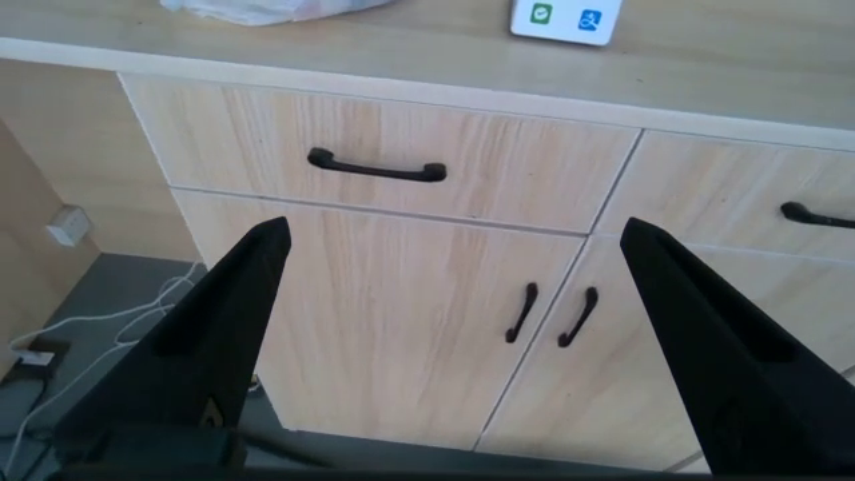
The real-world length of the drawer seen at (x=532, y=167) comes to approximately 17.1 inches.
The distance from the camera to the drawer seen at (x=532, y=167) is 16.1 inches.
